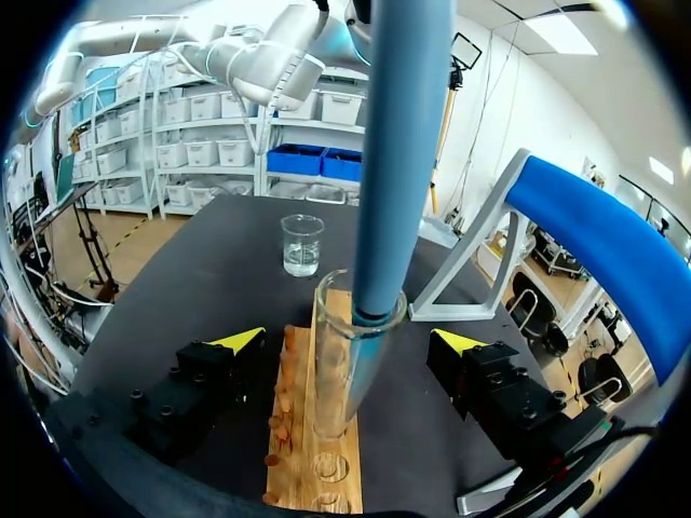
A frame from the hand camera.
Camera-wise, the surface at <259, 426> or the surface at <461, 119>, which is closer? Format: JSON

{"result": "surface at <259, 426>"}

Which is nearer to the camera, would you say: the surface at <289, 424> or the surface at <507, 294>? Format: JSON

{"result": "surface at <289, 424>"}

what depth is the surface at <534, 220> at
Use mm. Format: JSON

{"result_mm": 171}

